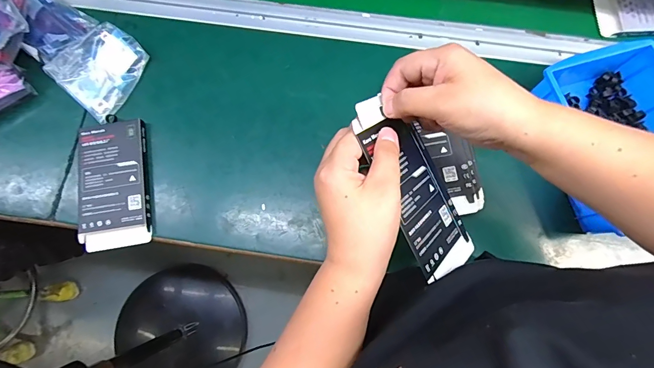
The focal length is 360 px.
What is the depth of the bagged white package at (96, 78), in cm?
46.0
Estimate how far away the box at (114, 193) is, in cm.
43.0
